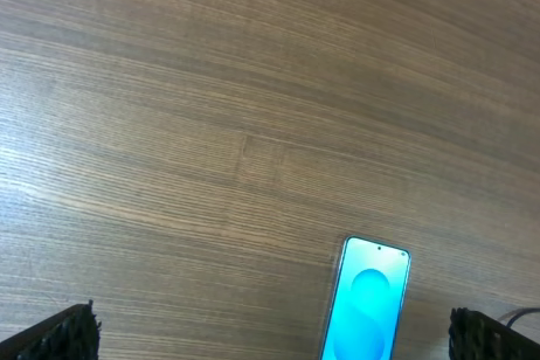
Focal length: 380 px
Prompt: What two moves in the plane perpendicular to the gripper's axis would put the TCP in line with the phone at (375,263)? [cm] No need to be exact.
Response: 9 cm right, then 15 cm down

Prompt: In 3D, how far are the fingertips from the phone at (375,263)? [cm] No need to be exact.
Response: 28 cm

